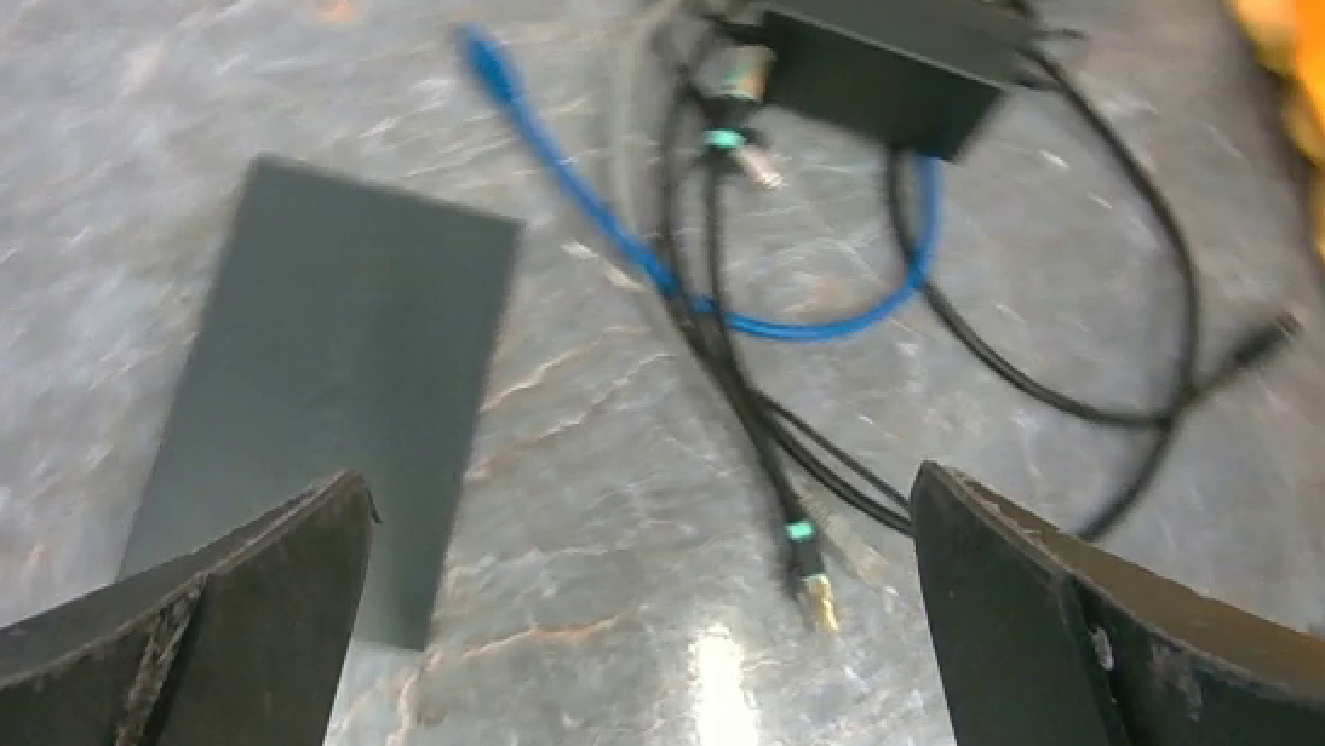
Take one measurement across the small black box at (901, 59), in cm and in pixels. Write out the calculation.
Actual size ≈ 9.6 cm
Opposite edges: (764, 14), (998, 92)
Size in pixels = √((998 - 764)² + (92 - 14)²) = 247 px
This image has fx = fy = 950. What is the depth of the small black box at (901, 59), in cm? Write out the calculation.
Distance = focal length · actual size / size in pixels = 950 · 9.6 / 247 = 36.9 cm
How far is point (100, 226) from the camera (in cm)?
34.5
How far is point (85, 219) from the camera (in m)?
0.34
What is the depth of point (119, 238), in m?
0.35
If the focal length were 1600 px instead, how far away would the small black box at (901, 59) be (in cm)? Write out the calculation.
Distance = focal length · actual size / size in pixels = 1600 · 9.6 / 247 = 62.2 cm
